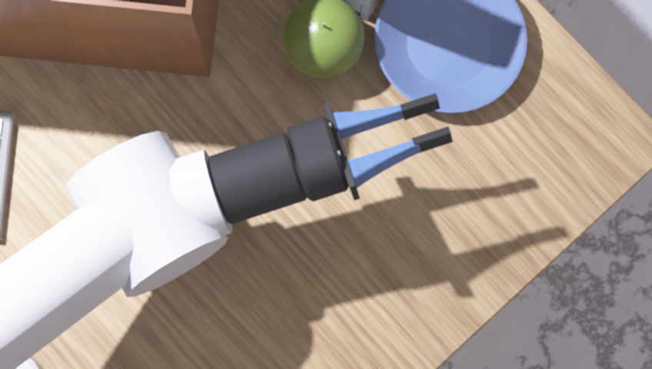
Estimate depth: the spot at pixel x=20, y=260. In centimeters, please. Just the number.
118

Which one is closer up, the spot at pixel x=118, y=277 or the plate located at x=451, y=49?
spot at pixel x=118, y=277

How far from the camera would you say the spot at pixel x=112, y=337 is (centimeters)? Just the number.
136

What's the range from the camera to the spot at pixel x=214, y=293 (centimeters)? Just the number.
137

How far away does the spot at pixel x=96, y=61 sit from the point where this was shot (centimeters)? Just the number.
139

Is the spot at pixel x=256, y=61 out past 300 cm from the camera? Return a boolean.
false

